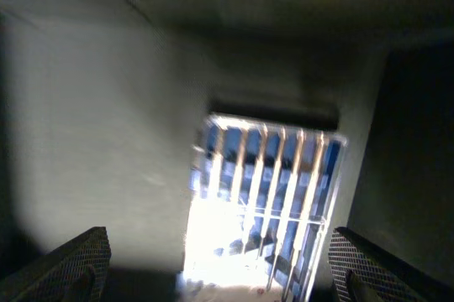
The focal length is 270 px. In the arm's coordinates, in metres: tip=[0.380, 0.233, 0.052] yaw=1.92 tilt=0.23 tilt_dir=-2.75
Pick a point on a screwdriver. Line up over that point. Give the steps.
Screwdriver: pixel (292, 184)
Where the gripper would land: (219, 191)
Offset right in the image ≈ 0.040 m
Offset up in the image ≈ 0.005 m
Image right, in the arm's axes = (cos(yaw), sin(yaw)) = (cos(1.92), sin(1.92)) = (-0.342, 0.940)
Image up, in the arm's axes = (-sin(yaw), cos(yaw)) = (-0.940, -0.342)
Move = offset right * image right + offset up * image up = 0.040 * (-0.342, 0.940) + 0.005 * (-0.940, -0.342) = (-0.018, 0.036) m
Target = tip + move = (0.380, 0.233) + (-0.018, 0.036) = (0.362, 0.269) m
Length of the move = sqrt((-0.018)^2 + 0.036^2) = 0.040 m
Lined up already (within 0.02 m)? 0.040 >= 0.02, so no
